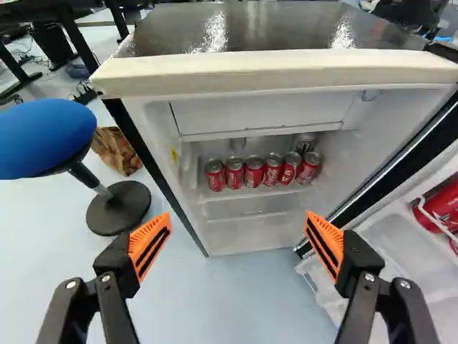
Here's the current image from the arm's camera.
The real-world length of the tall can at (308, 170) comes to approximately 10.6 cm.
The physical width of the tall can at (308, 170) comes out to 5.7 cm.
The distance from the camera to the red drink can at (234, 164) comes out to 49.2 cm.
